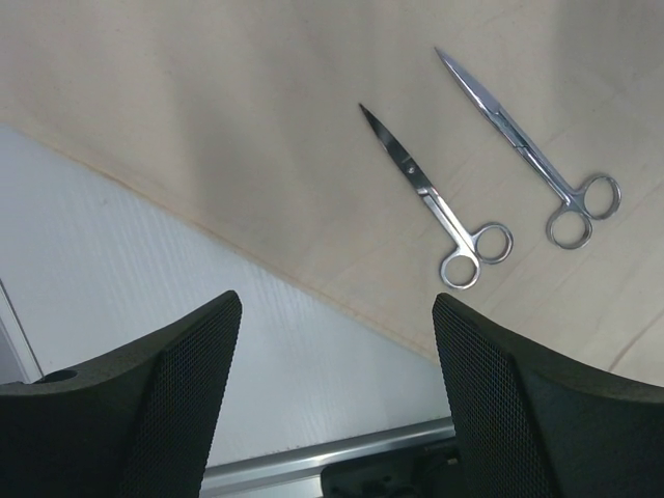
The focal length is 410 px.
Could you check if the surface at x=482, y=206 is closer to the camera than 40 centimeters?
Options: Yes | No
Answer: Yes
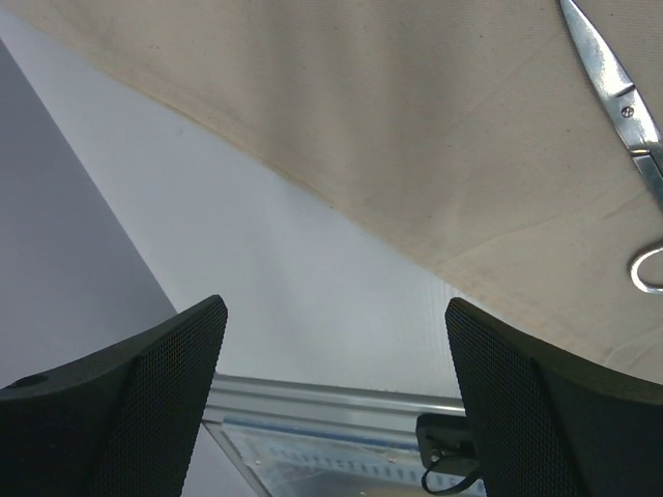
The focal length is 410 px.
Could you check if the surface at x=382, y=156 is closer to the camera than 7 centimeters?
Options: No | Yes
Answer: No
